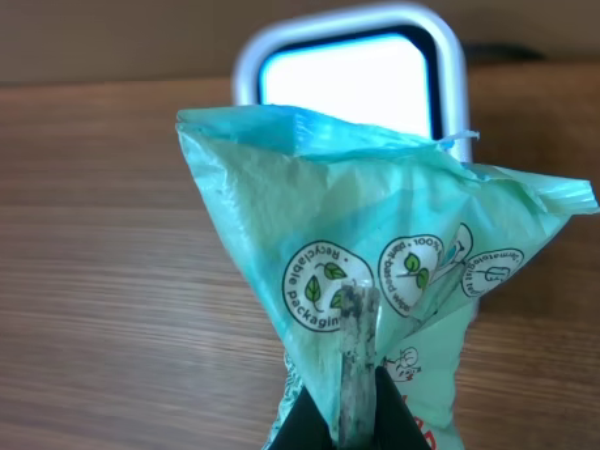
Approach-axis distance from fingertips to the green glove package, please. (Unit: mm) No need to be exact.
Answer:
7 mm.
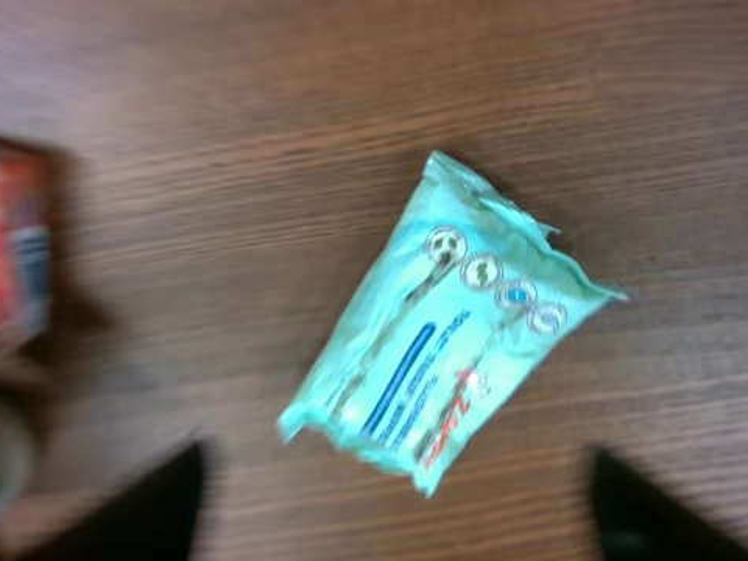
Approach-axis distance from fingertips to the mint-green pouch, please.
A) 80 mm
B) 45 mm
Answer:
A) 80 mm
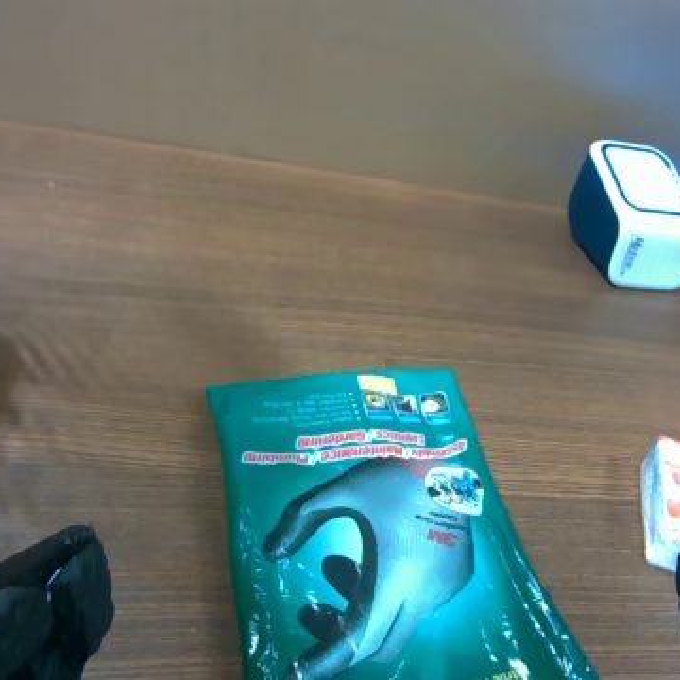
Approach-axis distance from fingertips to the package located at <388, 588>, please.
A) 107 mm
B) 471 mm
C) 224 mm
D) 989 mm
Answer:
A) 107 mm
